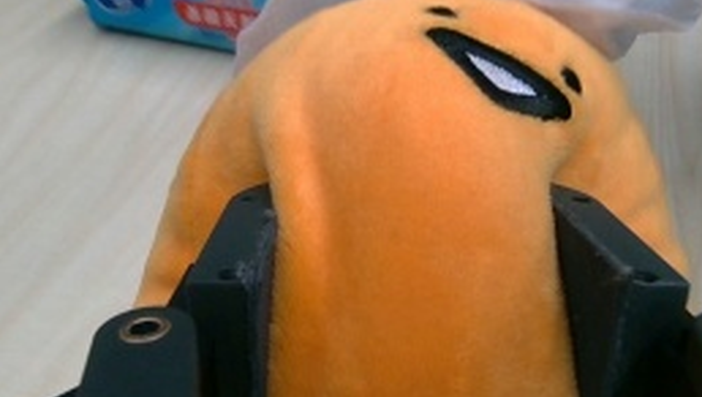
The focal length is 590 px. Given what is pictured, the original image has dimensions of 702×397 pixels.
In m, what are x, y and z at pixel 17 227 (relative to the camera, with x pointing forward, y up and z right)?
(0.226, -0.011, -0.128)

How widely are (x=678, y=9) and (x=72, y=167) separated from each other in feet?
0.74

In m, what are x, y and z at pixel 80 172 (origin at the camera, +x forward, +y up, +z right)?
(0.245, 0.011, -0.113)

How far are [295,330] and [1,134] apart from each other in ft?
0.79

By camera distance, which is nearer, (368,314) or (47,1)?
(368,314)

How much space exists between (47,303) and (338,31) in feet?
0.53

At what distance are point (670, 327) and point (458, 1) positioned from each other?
0.06 meters

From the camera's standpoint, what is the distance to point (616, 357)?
73 mm

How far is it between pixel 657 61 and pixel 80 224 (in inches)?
10.70

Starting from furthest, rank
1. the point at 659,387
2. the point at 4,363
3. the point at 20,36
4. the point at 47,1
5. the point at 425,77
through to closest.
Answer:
the point at 47,1 → the point at 20,36 → the point at 4,363 → the point at 425,77 → the point at 659,387

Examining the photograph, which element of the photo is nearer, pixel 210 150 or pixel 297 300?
pixel 297 300

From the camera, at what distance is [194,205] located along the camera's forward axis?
0.345ft

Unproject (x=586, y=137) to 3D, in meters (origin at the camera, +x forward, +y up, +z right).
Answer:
(0.104, 0.011, 0.042)

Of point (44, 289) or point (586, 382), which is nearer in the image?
point (586, 382)

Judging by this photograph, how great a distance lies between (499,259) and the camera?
0.08 meters

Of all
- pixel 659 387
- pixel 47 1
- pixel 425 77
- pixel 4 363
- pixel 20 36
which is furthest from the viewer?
pixel 47 1

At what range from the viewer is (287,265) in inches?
3.27

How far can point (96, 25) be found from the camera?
1.059ft

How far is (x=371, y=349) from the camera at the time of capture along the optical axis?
0.08 m

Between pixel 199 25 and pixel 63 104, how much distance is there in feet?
0.24

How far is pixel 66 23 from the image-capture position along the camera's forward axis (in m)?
0.33

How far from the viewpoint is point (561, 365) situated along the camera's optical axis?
0.265ft

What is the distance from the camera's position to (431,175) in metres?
0.08
